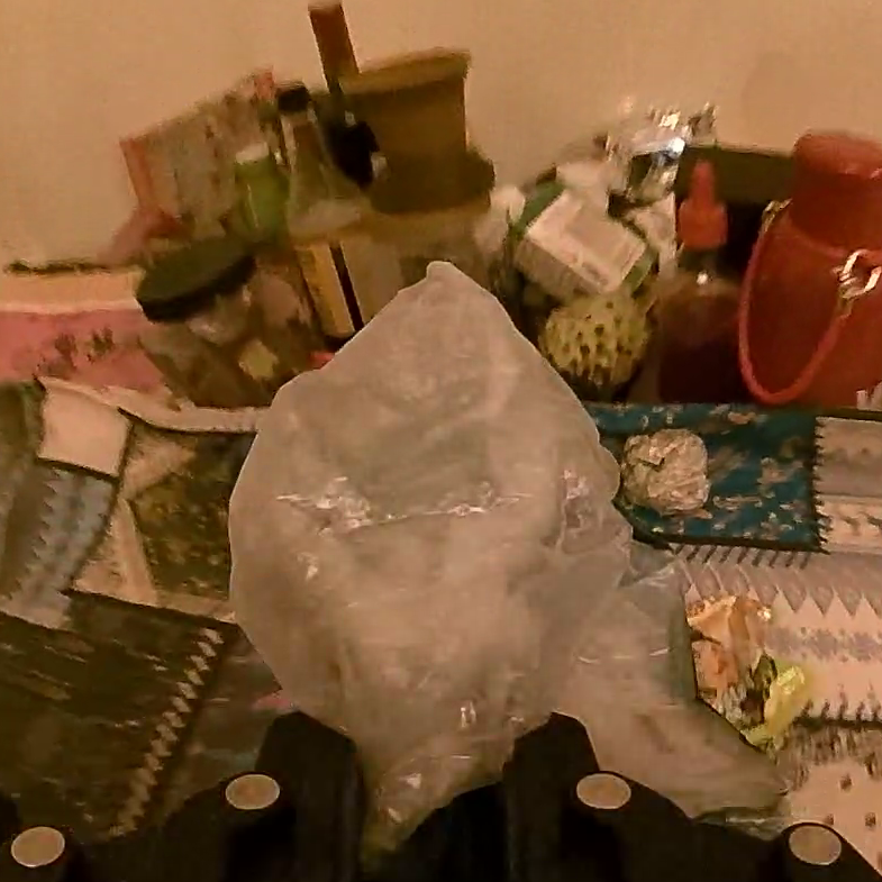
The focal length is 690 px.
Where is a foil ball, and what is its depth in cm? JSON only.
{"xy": [665, 472], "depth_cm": 37.2}
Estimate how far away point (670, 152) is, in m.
0.565
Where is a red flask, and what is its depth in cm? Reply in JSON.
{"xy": [827, 275], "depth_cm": 31.2}
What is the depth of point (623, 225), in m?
0.546
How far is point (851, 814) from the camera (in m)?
0.249
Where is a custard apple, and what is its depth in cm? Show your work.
Position in the image: (584, 332)
Opposite edges: (564, 304), (635, 369)
Size in pixels = √((635 − 564)² + (369 − 304)²) = 96 px
Physical size ≈ 6.6 cm
Distance from the camera = focal length × physical size ÷ size in pixels = 690 × 6.6 ÷ 96 = 47.4 cm
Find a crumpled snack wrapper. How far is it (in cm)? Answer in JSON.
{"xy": [743, 655], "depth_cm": 31.1}
